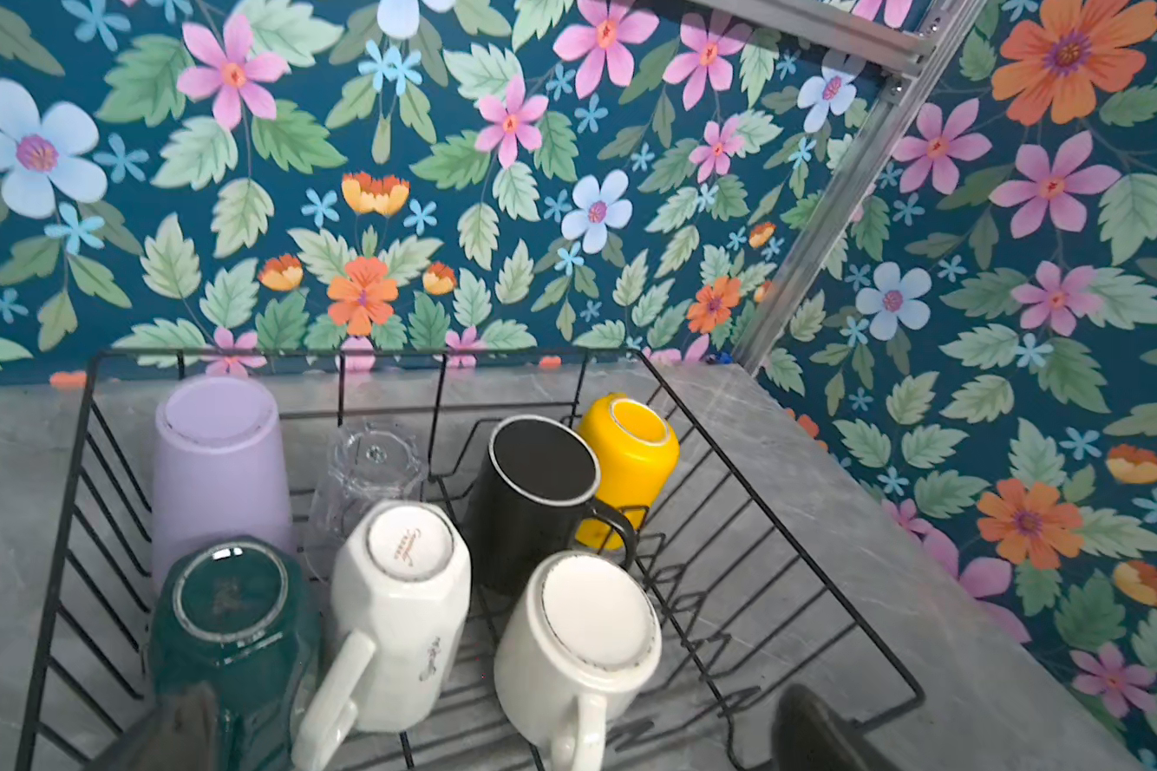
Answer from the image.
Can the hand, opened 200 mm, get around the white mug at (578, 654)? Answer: yes
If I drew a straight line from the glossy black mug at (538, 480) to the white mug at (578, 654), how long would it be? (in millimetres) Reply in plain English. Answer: 103 mm
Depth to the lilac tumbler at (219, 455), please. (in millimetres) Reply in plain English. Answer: I'd say 296 mm.
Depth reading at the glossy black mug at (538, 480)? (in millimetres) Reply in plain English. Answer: The camera is 378 mm from the glossy black mug at (538, 480).
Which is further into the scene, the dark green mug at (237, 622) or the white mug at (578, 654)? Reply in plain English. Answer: The white mug is farther.
